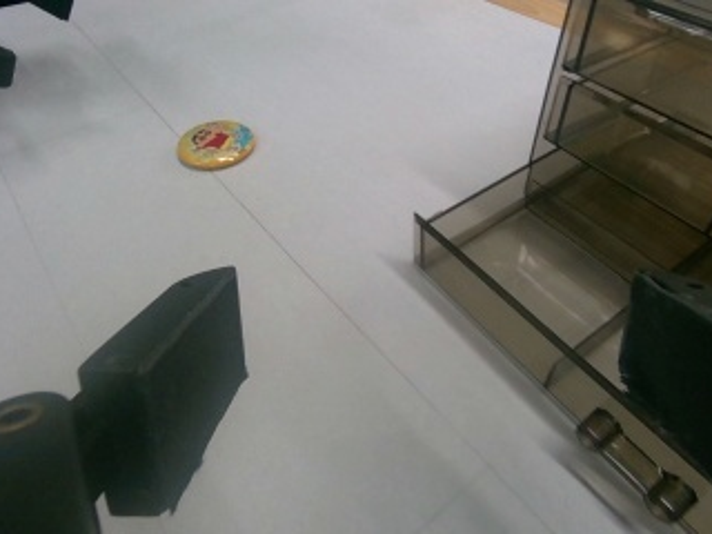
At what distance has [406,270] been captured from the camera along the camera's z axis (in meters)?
0.218

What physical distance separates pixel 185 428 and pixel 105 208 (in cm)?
21.9

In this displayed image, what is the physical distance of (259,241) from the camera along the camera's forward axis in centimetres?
23.6

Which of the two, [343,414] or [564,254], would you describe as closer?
[343,414]

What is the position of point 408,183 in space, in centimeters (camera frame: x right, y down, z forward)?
(2.9, -4.5, 25.9)

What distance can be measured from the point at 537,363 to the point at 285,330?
0.326 ft

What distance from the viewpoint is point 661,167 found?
0.568ft

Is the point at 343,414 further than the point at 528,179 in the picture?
No

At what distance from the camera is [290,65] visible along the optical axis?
0.354m

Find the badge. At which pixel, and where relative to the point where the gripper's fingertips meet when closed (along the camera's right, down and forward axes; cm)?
[214,145], offset (-9.7, -7.6, 17.0)

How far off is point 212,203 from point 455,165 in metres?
0.132

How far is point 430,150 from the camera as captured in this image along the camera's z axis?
27.8 centimetres

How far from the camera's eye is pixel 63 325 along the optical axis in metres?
0.210

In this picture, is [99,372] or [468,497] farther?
[468,497]

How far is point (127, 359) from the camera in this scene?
66mm

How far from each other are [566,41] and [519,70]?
16.7 cm

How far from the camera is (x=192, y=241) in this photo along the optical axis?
0.786 ft

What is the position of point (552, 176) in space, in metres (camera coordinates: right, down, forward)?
(0.093, -0.042, 0.222)
